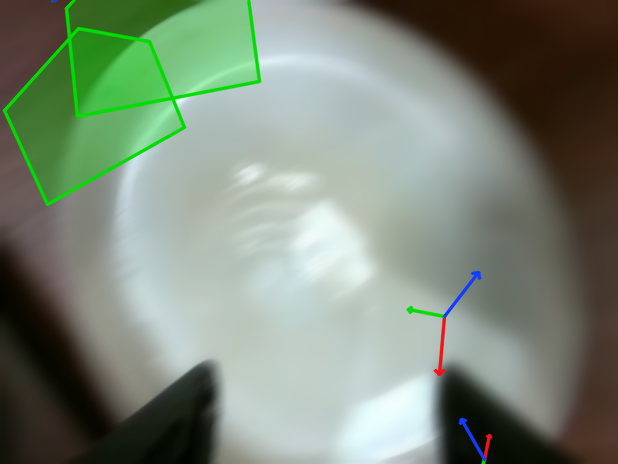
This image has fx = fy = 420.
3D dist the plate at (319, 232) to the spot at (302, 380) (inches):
2.5
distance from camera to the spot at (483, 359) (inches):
5.9
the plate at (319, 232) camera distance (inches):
6.2
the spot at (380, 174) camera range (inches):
5.8
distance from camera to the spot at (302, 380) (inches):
6.9
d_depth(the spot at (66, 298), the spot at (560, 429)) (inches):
2.5
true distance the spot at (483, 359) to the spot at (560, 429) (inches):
1.5
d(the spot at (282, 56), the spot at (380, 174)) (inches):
2.1
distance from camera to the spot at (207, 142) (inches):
6.5
